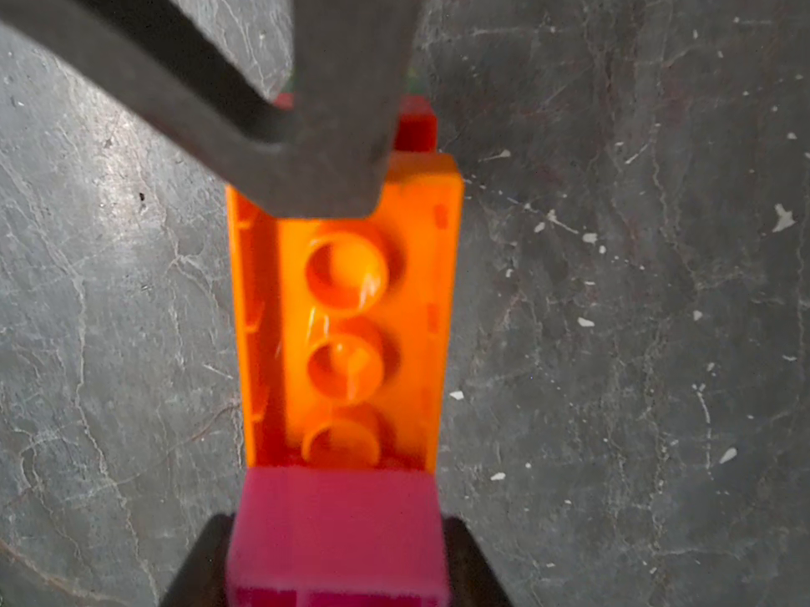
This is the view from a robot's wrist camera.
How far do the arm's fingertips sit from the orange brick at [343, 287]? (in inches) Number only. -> 1.7
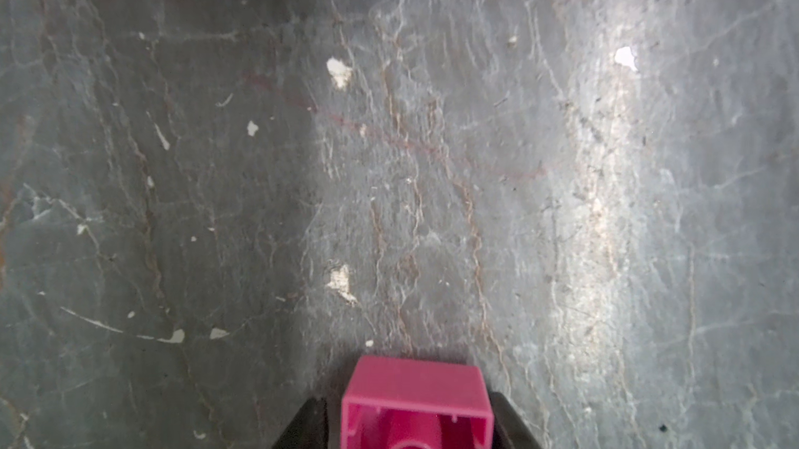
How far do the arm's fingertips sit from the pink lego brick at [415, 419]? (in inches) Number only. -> 0.7
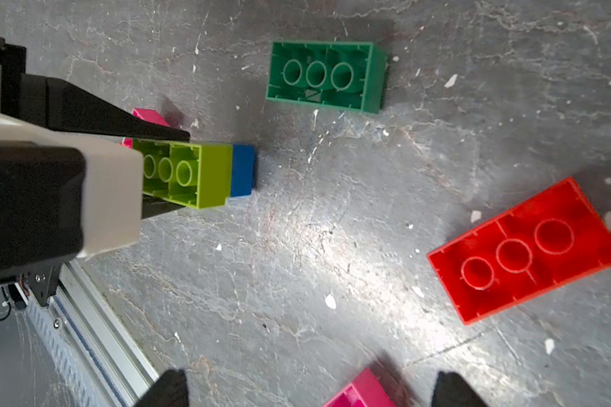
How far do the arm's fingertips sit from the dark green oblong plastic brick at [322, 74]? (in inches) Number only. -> 6.1
